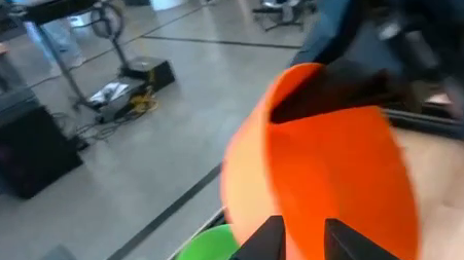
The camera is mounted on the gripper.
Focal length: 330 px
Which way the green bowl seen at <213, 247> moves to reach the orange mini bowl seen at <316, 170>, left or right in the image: right.
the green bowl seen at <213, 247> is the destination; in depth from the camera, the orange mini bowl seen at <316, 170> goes farther
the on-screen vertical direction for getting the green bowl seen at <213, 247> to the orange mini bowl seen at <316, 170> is up
